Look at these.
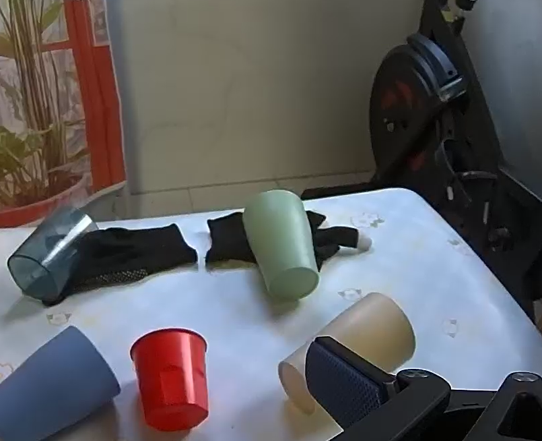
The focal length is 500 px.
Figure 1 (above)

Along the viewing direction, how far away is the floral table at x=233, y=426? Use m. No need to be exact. 0.38 m
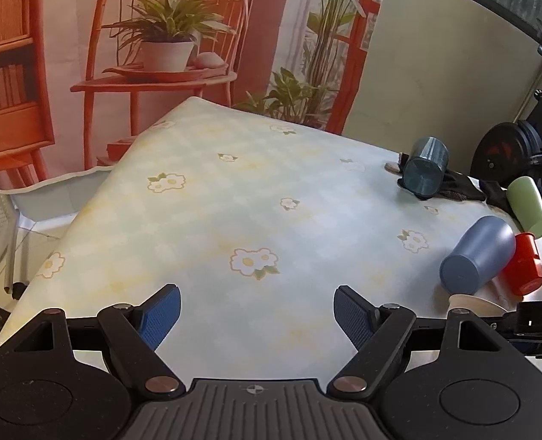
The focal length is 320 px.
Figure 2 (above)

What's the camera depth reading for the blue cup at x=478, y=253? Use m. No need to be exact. 0.28 m
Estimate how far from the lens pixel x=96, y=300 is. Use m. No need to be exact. 0.22 m
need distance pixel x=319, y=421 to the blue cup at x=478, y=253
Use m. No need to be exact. 0.31 m
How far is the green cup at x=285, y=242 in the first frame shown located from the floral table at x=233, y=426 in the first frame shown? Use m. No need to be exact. 0.19 m
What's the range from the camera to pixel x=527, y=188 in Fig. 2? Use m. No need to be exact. 0.44 m
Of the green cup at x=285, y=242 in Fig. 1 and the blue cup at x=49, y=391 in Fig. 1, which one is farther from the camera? the green cup
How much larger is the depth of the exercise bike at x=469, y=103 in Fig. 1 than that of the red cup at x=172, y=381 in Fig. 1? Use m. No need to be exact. 0.72 m
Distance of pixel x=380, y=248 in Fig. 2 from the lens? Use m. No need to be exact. 0.34 m
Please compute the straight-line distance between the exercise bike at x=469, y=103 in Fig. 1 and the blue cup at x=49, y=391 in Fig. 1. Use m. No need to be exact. 1.05 m
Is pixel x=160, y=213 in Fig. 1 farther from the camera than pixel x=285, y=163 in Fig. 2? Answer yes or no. yes
